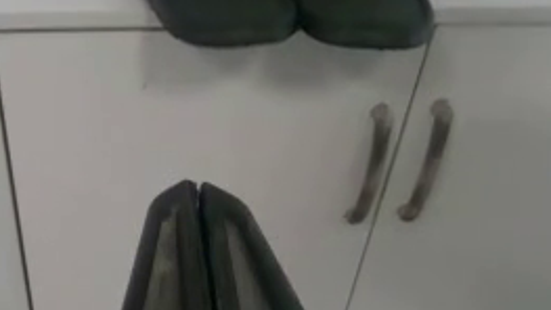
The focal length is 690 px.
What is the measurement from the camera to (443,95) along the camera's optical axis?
13.32 inches

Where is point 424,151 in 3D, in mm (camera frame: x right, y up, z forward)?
(70, 0, 355)

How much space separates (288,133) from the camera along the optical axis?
1.092 feet

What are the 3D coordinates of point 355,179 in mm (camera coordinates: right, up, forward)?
(38, -13, 359)

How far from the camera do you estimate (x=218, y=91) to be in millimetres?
311

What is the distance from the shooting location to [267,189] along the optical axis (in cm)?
35.2

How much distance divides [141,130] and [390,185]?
13.2cm

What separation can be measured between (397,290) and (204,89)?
0.606 feet

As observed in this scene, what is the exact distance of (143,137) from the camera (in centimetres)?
31.7

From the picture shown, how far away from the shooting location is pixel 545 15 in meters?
0.33

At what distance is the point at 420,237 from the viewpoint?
0.39 meters

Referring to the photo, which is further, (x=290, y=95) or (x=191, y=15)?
(x=290, y=95)

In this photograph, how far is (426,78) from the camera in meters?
0.33

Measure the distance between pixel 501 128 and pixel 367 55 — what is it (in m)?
0.08

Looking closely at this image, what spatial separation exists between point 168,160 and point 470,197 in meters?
0.16

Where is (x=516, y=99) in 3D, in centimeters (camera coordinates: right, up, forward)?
(10.9, 2.4, 34.9)

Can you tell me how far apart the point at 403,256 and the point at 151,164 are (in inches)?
6.21

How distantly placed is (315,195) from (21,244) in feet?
0.51

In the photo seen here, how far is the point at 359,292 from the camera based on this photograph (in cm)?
41.3
